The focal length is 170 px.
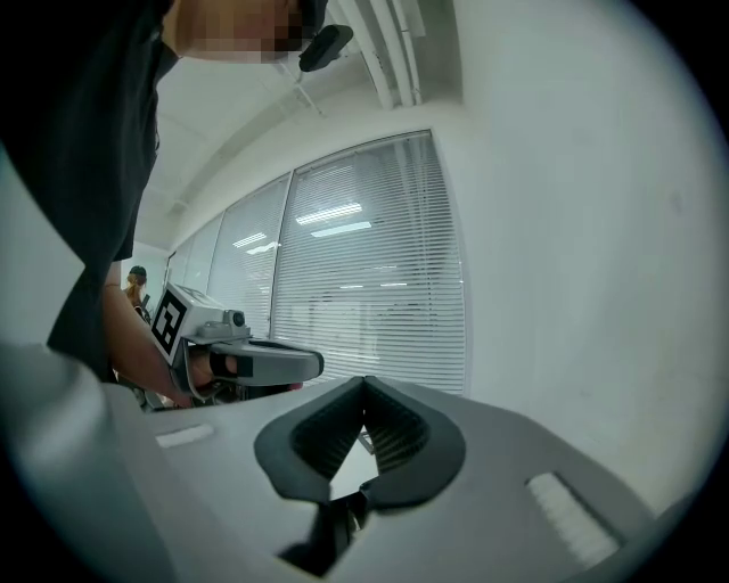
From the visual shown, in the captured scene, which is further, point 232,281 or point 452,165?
point 232,281

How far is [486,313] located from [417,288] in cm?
31.8

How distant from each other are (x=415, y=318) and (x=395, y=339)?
132mm

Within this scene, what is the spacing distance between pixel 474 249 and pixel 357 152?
0.997 metres

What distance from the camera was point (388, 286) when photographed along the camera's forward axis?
2.682 feet

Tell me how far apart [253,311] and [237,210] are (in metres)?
1.115

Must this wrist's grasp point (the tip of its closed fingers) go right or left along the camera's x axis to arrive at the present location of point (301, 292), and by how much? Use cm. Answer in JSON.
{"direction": "left", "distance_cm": 37.4}

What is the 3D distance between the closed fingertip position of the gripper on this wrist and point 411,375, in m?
0.710

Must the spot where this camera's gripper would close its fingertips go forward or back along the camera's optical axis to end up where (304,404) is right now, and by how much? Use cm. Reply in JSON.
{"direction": "back", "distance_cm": 4.0}

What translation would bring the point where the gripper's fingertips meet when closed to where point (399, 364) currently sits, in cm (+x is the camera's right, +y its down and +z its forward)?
(15.8, 29.7, 62.0)

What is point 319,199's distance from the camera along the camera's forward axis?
1052 millimetres

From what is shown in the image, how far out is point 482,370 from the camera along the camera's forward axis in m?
0.574

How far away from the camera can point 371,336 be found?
2.625 feet

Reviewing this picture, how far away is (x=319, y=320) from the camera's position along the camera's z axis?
915 mm

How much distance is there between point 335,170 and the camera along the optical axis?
3.443ft

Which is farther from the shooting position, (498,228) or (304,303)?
(304,303)

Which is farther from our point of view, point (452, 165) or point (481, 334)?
point (452, 165)

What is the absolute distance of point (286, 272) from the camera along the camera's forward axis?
1046mm

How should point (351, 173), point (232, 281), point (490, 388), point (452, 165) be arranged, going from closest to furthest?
point (490, 388) < point (452, 165) < point (351, 173) < point (232, 281)

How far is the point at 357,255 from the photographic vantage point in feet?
2.951

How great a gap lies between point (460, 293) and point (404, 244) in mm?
351

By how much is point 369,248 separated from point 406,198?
1.131 ft

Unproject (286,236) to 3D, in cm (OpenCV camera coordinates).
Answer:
(-54.2, -34.9, 109.5)

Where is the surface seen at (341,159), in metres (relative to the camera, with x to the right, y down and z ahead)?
(-0.172, -0.900, 1.049)

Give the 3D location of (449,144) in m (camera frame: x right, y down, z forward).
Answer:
(0.497, -0.849, 0.785)

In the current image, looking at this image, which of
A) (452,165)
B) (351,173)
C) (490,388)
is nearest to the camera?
(490,388)

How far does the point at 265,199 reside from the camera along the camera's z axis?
1265mm
